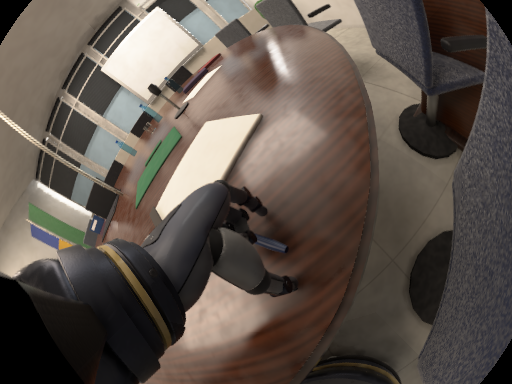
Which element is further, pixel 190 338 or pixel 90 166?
pixel 90 166

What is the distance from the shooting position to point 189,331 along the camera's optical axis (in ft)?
0.68

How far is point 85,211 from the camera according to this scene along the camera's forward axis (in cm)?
341.5

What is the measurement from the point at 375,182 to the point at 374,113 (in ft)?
3.86

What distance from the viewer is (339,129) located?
8.14 inches

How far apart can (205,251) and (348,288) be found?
5.39 inches

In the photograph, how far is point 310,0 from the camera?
155.3cm

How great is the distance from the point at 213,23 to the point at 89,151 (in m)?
4.01

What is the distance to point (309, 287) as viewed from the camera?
0.15 metres

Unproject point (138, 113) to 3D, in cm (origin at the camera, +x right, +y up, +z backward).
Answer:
(-255.6, 170.8, -301.9)

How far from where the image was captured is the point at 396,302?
500 millimetres

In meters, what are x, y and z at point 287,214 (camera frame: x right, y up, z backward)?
(0.037, -0.026, -0.203)

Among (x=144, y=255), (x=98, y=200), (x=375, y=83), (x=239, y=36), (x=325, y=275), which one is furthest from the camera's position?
(x=239, y=36)

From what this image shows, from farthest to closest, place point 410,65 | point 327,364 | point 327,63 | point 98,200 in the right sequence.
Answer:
point 98,200 → point 327,364 → point 410,65 → point 327,63

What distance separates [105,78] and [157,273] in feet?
14.33

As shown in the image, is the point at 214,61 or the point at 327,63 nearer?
the point at 327,63

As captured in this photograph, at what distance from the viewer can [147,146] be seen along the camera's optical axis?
1.18m

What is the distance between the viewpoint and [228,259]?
3.66 inches

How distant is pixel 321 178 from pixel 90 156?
4908 mm

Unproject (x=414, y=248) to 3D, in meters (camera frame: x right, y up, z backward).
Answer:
(0.721, -0.257, -0.552)

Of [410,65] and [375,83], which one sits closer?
[410,65]

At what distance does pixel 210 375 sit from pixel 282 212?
0.26m

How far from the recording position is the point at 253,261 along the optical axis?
0.10 meters
